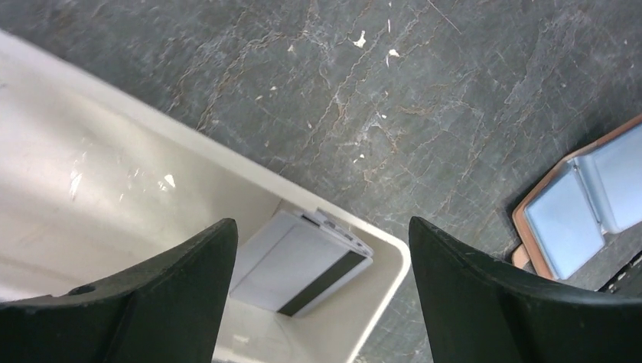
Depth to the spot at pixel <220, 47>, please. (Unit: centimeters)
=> 19.1 centimeters
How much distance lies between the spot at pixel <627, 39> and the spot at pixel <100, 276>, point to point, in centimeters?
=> 43.7 centimeters
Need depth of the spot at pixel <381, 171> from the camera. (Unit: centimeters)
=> 23.8 centimeters
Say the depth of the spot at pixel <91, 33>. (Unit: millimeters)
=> 173 millimeters
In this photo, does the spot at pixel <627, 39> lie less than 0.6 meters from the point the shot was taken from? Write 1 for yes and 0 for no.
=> 1
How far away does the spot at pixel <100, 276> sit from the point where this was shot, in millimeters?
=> 193 millimeters
